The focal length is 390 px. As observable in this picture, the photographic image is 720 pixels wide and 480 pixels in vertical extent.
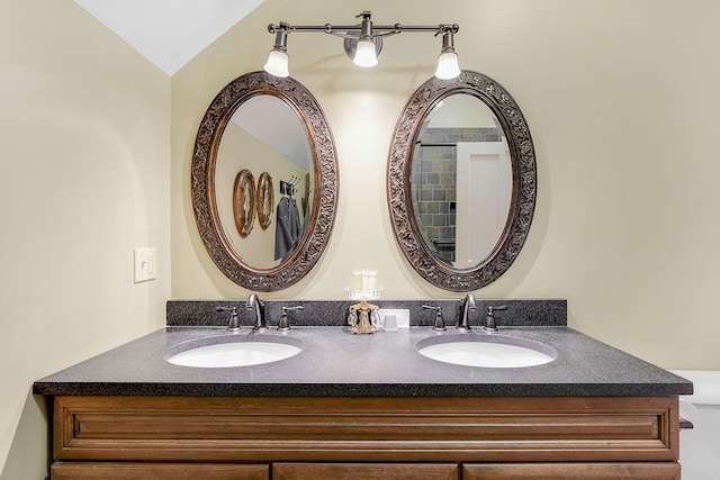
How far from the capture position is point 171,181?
166 cm

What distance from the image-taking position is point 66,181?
1103 mm

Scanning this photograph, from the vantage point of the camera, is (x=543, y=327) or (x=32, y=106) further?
(x=543, y=327)

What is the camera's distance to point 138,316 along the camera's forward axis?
143 centimetres

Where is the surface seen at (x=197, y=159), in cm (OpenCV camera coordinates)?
(-69, -34, 164)

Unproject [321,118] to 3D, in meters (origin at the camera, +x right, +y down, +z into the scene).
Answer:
(-0.16, -0.50, 1.62)

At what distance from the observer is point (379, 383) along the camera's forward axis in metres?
0.99

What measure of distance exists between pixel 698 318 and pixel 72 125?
2.33 metres

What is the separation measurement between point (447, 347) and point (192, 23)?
1.59 m

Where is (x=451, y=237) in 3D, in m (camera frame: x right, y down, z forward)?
(0.38, -0.01, 1.61)

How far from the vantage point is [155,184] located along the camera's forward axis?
1.55 metres

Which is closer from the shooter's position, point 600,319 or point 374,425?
point 374,425

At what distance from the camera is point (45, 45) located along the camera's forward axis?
1035 millimetres

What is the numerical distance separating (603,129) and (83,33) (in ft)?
6.16

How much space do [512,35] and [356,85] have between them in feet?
2.24

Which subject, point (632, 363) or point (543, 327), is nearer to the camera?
point (632, 363)

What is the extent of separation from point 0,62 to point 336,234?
1.11 metres

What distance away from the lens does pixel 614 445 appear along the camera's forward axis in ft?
3.28

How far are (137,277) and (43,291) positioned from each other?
0.39 meters

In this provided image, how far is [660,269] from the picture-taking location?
1574 mm

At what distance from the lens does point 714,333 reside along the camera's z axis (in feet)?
5.13
